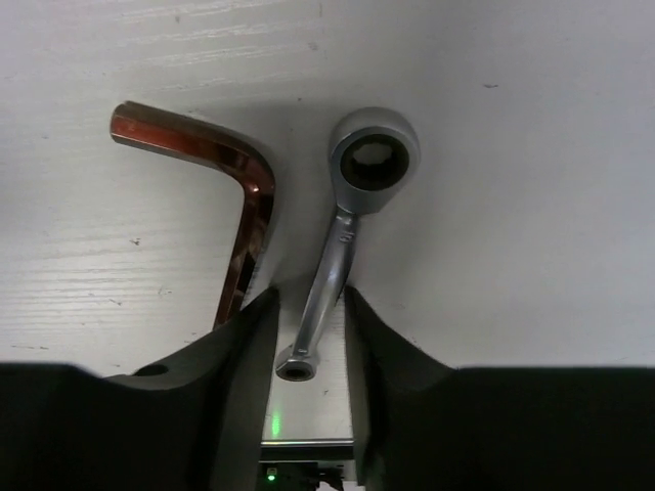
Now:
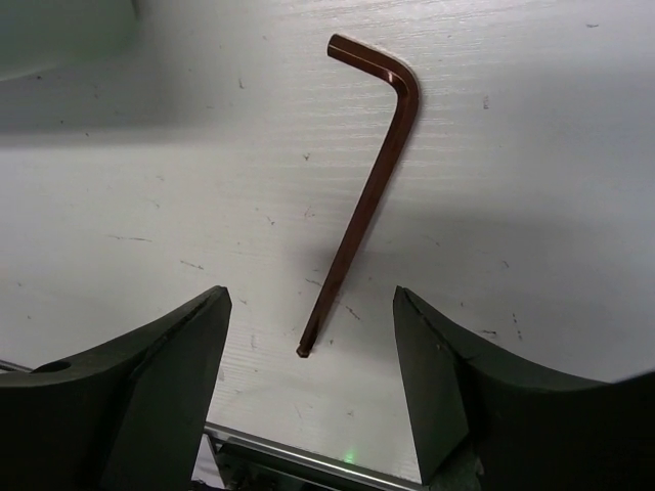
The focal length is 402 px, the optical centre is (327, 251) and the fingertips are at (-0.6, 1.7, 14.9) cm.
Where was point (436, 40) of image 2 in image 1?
[282, 103]
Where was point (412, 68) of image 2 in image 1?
[256, 139]
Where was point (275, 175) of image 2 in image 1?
[100, 262]
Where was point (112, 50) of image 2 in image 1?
out of view
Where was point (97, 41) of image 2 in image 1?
out of view
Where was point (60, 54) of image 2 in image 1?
out of view
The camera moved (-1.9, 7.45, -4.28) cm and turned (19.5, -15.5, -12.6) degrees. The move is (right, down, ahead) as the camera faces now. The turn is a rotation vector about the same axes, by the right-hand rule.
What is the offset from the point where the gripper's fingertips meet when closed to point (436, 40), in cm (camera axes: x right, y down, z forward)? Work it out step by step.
In image 1: (282, 103)
Lens distortion: small
Without the rotation = (282, 103) rotated by (-19.5, 15.5, 12.6) degrees = (408, 251)
Parallax in y = 251 − 40 = 211 px
Pixels from centre = 251 − 251 = 0 px
Depth = (focal length × move down − pixels from centre × move ahead) ÷ parallax = (402 × 7.45 − 0 × (-4.28)) ÷ 211 = (2994.9 − 0) ÷ 211 = 2994.9 ÷ 211 = 14.2 cm
Right of the camera ≈ 3.9 cm
Down from the camera ≈ -7.6 cm
From the fingertips = (right, down, depth) − fingertips = (3.9, -7.6, 14.2) − (-0.6, 1.7, 14.9) = (4.5, -9.3, -0.7) cm
Would the fingertips close on that exact spot? no
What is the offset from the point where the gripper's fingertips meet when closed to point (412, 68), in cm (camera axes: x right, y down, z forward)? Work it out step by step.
In image 1: (256, 139)
Lens distortion: small
Without the rotation = (256, 139) rotated by (-19.5, 15.5, 12.6) degrees = (377, 278)
Parallax in y = 278 − 68 = 210 px
Pixels from centre = 278 − 251 = 27 px
Depth = (focal length × move down − pixels from centre × move ahead) ÷ parallax = (402 × 7.45 − 27 × (-4.28)) ÷ 210 = (2994.9 − (-115.56)) ÷ 210 = 3110.46 ÷ 210 = 14.8 cm
Right of the camera = (x − centre x) × depth ÷ focal length = (412 − 327) × 14.8 ÷ 402 = 3.1 cm
Down from the camera = (y − centre y) × depth ÷ focal length = (68 − 251) × 14.8 ÷ 402 = -6.7 cm
From the fingertips = (right, down, depth) − fingertips = (3.1, -6.7, 14.8) − (-0.6, 1.7, 14.9) = (3.7, -8.4, -0.1) cm
Would the fingertips close on that exact spot? no
